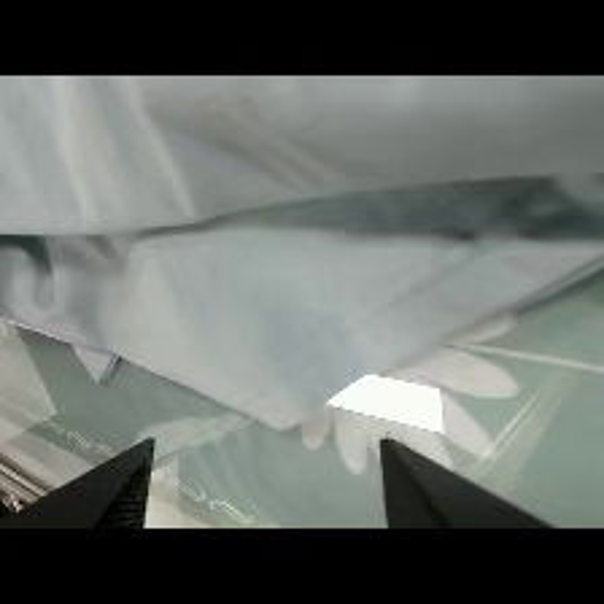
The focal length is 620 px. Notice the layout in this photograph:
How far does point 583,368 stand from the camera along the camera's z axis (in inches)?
6.35

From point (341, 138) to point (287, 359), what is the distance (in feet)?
0.308

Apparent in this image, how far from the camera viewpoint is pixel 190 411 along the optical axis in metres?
0.314

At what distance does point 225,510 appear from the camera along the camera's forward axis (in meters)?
0.335

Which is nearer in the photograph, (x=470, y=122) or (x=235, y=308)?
(x=470, y=122)

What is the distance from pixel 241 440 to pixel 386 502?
4.51 inches

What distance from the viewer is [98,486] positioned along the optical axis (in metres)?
0.152

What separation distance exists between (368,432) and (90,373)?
8.14 inches

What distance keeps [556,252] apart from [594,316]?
18 mm

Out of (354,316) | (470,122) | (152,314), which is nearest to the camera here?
(470,122)

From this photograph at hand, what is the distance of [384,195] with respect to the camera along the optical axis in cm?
17.8

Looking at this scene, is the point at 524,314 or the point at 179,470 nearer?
the point at 524,314

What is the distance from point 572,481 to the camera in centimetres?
17.8

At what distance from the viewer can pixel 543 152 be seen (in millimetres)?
143

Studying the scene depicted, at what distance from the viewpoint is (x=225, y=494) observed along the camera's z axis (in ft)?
1.071

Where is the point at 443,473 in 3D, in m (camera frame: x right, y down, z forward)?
(0.048, 0.037, 0.164)

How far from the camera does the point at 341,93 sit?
16.9 centimetres

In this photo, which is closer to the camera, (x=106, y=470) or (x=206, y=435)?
(x=106, y=470)

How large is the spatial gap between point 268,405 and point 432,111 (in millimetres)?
143

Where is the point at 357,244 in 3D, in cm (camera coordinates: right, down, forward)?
(3.0, -2.9, 19.3)

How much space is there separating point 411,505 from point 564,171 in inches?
3.64

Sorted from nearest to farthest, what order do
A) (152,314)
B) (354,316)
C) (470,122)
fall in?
(470,122), (354,316), (152,314)

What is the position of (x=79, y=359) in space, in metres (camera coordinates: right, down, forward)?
(-0.113, 0.015, 0.381)
